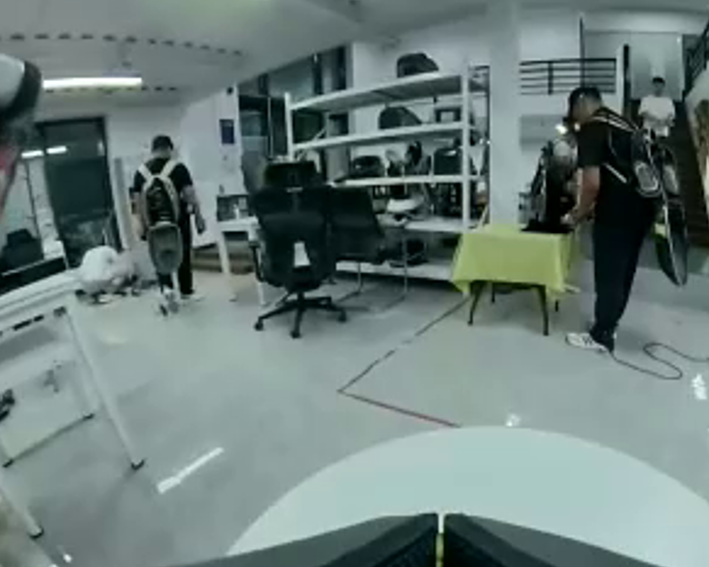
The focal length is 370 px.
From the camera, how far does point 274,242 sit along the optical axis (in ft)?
8.49

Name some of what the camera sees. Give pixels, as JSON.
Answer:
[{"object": "table", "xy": [527, 470]}]

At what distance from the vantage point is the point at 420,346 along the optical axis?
234.5 centimetres

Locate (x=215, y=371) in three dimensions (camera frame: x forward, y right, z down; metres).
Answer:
(2.368, -0.913, 0.544)

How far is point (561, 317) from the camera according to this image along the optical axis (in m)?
2.52

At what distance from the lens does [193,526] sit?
1.15 meters

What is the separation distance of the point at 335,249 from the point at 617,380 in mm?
2328

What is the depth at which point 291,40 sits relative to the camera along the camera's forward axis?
4.47 metres

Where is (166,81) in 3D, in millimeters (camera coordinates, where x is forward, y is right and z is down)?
(5495, -3011, -3162)

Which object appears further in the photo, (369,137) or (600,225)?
(369,137)

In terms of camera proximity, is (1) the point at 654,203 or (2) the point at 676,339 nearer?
(1) the point at 654,203

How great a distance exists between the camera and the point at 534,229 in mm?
2408

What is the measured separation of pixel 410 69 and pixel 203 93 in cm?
422.6

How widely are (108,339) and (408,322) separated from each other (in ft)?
9.16

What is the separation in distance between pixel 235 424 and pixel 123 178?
5670mm

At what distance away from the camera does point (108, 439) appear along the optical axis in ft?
5.74

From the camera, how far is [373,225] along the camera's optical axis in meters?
2.99

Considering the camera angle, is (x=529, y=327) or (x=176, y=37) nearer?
(x=529, y=327)
